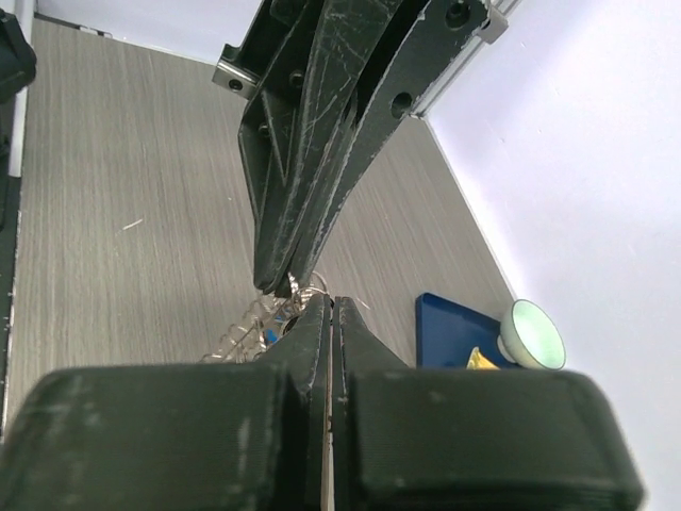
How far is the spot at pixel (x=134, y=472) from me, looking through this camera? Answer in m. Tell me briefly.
Looks like 0.030 m.
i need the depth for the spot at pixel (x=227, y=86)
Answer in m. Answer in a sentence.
It's 0.181 m away.
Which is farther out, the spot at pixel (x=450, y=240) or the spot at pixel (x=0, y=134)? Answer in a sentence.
The spot at pixel (x=450, y=240) is farther.
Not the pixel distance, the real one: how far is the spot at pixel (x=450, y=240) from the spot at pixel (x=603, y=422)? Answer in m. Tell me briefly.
Approximately 0.718 m.
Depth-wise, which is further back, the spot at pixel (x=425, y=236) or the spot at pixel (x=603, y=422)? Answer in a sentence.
The spot at pixel (x=425, y=236) is further away.
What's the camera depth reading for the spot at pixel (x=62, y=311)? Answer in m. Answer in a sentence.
I'd estimate 0.374 m.
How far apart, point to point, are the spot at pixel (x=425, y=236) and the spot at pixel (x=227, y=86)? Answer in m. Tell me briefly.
Close to 0.552 m.
